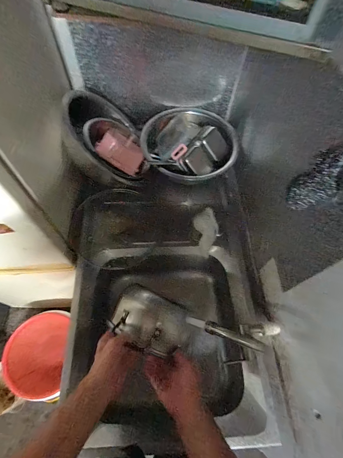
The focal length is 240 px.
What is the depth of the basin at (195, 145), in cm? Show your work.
Edges: (139, 145), (238, 145)
Physical size ≈ 35.3 cm
Size in pixels = 238 - 139 = 99 px
Distance = focal length * physical size / size in pixels = 240 * 35.3 / 99 = 85.6 cm
